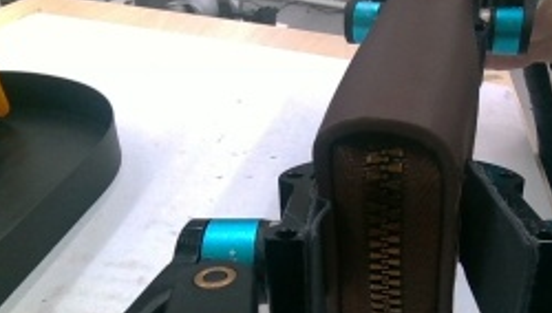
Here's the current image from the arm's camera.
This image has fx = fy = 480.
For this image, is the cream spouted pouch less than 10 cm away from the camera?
no cream spouted pouch in this image
I want to know how far the surface at (455, 219) is from the camera. In cm, please.
8.5 cm
Let me know the depth of the surface at (433, 166). In cm, please.
8.2 cm
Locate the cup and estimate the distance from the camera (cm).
not visible
